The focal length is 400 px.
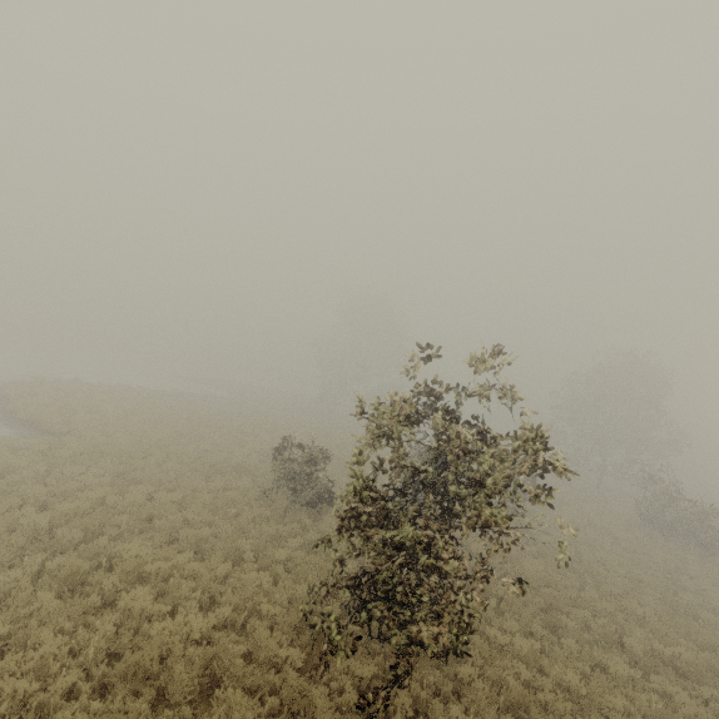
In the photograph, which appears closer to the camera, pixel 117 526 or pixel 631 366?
pixel 117 526

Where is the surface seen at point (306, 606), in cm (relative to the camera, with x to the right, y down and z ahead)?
(-106, 502, 839)

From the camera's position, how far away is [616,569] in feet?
57.4

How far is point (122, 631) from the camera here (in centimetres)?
825

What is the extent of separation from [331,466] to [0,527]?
15315 millimetres

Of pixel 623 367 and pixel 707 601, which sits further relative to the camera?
pixel 623 367

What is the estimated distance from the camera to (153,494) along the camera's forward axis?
14306 millimetres

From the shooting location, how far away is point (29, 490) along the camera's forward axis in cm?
1234

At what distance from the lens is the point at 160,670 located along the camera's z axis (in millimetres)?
7497

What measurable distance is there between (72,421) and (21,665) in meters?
17.5

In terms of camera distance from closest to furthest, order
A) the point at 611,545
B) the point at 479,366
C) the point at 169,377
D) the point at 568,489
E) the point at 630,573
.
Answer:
the point at 479,366 → the point at 630,573 → the point at 611,545 → the point at 568,489 → the point at 169,377

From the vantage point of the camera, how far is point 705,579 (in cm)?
1901

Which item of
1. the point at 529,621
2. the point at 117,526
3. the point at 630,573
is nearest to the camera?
the point at 529,621

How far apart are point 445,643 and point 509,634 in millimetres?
5344

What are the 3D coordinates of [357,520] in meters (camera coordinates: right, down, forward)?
(-0.02, 2.97, 7.52)

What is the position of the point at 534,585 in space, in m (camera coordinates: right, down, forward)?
(6.15, 7.93, 14.17)

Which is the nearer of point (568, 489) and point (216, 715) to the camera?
point (216, 715)

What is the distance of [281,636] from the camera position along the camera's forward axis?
8809 millimetres

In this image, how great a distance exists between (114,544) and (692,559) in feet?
92.7

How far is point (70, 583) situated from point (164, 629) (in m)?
2.55

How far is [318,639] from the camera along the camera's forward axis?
27.4 feet

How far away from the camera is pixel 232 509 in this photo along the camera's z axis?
14832mm
